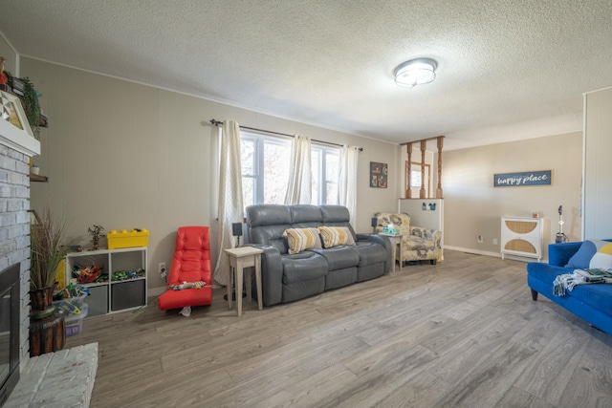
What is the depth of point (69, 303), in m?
2.096
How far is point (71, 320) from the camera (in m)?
2.104
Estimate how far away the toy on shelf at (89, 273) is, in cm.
245.1
